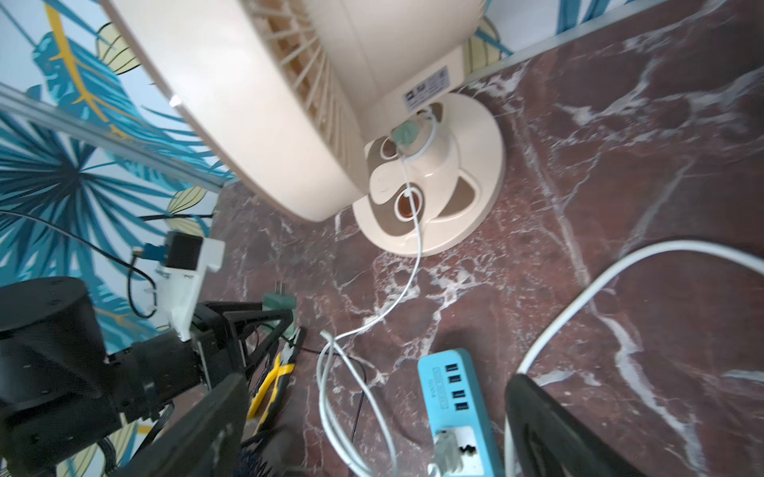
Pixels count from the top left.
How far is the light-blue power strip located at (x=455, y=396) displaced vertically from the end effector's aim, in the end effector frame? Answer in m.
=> 0.159 meters down.
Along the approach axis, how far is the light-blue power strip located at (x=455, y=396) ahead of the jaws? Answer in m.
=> 0.105 meters from the fingertips.
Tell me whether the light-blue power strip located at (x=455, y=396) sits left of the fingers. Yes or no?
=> no
